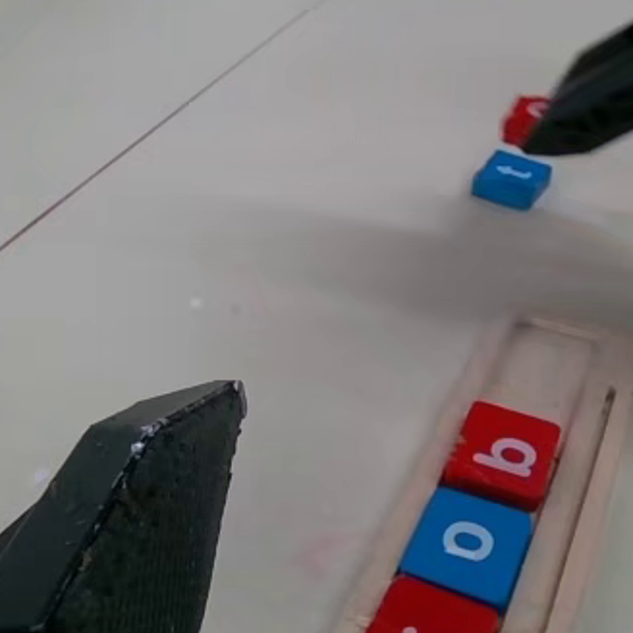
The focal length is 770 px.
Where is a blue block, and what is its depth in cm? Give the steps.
Pixel: (467, 543)
Edges: (417, 524), (521, 565)
Span in pixels = √((521 − 417)² + (565 − 524)²) = 112 px
Real span ≈ 3.1 cm
Distance = focal length × real span / span in pixels = 770 × 3.1 / 112 = 21.3 cm
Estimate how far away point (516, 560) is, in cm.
21.1
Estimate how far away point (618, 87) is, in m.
0.263
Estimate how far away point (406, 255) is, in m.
0.318
